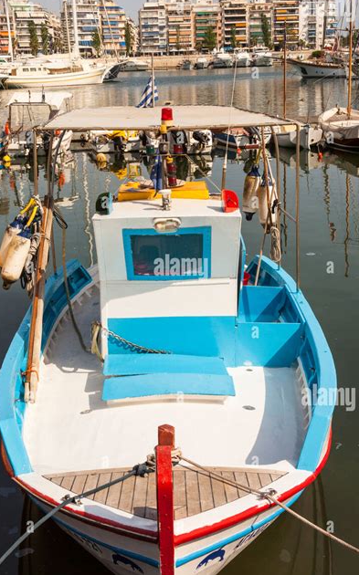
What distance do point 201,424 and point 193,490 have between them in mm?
1461

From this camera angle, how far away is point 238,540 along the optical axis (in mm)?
6028

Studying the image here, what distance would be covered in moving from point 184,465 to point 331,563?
2.17 metres

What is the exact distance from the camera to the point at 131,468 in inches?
254

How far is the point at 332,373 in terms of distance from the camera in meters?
7.72

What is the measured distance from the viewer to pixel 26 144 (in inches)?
1426

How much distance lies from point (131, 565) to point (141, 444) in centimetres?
146

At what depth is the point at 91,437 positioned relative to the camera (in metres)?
7.39

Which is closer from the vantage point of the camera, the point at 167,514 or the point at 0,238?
the point at 167,514

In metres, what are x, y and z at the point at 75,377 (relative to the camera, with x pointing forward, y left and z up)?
(8.86, 1.44, -1.25)

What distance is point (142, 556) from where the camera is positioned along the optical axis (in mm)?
5632

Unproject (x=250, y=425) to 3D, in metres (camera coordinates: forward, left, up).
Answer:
(7.61, -0.85, -1.65)

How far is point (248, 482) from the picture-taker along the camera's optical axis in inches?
245

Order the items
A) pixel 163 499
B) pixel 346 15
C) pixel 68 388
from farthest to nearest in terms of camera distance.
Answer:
pixel 346 15 → pixel 68 388 → pixel 163 499

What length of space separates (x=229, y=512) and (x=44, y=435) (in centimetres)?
283

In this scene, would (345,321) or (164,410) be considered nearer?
(164,410)

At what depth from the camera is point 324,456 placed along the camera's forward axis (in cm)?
691

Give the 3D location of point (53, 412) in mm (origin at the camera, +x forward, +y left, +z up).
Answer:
(8041, 1585, -1567)

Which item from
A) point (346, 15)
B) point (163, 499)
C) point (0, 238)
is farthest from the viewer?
point (346, 15)

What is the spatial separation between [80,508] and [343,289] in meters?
10.6

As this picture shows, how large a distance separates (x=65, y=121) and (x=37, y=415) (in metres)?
4.18

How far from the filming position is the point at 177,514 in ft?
18.8

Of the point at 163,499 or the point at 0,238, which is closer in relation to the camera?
the point at 163,499
